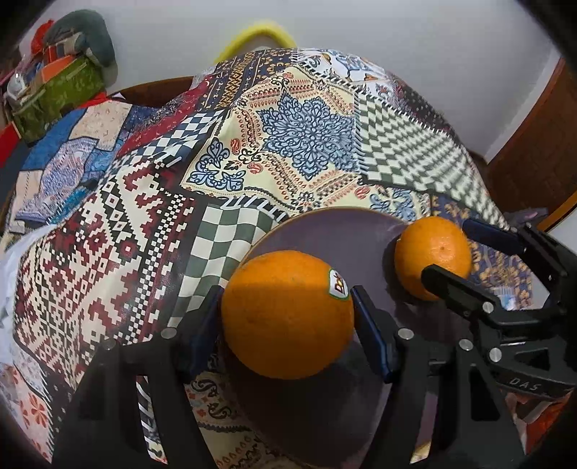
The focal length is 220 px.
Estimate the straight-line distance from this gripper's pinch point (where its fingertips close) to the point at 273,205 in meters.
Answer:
0.07

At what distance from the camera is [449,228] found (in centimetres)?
13.0

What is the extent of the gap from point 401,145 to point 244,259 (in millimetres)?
256

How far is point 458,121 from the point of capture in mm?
1194

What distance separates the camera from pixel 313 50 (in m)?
0.30

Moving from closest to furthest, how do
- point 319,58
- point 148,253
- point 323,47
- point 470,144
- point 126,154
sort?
point 148,253, point 126,154, point 319,58, point 323,47, point 470,144

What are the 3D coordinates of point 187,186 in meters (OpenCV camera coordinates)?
(-0.083, -0.038, 0.165)

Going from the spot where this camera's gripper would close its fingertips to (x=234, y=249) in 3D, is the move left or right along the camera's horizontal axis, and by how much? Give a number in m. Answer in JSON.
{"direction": "left", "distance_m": 0.035}

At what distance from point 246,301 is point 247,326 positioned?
10 millimetres

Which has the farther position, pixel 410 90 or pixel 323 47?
pixel 323 47

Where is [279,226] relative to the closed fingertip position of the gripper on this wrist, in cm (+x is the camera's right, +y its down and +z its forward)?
(-0.7, -3.9, 2.7)

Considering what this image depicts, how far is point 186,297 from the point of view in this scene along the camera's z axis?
0.390 feet

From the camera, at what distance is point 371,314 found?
0.278 feet

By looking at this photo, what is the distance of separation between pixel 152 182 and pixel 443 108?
178.0 cm

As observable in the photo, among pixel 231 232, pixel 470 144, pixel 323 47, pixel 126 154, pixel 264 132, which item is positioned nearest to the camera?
pixel 231 232

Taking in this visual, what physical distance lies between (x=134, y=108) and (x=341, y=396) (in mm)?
789

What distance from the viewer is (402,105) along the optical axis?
31.3 cm

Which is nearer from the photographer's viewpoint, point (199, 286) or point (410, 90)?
point (199, 286)

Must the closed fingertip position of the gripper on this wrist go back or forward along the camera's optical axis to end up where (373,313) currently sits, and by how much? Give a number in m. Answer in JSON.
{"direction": "back", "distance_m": 0.045}

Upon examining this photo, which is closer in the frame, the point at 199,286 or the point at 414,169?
the point at 199,286

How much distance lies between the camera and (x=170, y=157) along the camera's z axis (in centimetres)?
15.7

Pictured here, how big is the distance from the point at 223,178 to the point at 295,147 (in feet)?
0.29

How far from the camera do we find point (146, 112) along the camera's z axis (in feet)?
1.64

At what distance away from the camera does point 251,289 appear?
8.8 cm

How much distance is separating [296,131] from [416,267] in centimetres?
18.9

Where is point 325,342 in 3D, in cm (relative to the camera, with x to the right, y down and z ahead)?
(1.5, 4.5, 8.3)

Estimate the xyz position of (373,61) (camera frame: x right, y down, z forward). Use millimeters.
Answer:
(473, -964, 902)
